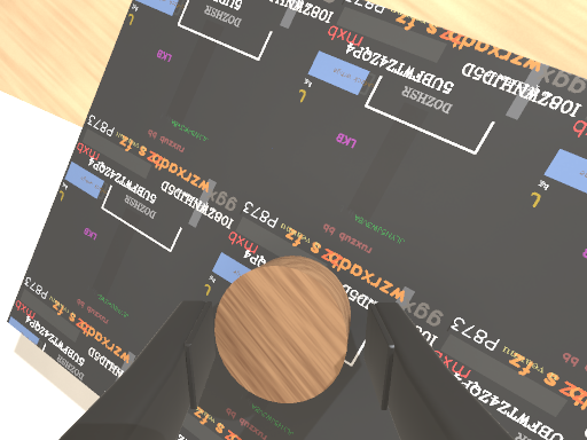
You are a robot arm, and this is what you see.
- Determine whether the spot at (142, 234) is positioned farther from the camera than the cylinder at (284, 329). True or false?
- true
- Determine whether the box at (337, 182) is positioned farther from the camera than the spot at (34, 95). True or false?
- false
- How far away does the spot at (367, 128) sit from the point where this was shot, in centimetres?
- Roughly 11.3 centimetres.
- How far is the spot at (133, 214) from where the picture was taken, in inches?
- Depth: 5.5 inches.
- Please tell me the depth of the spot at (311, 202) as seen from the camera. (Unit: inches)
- It's about 4.7 inches away.
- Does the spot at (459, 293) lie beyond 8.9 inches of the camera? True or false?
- false
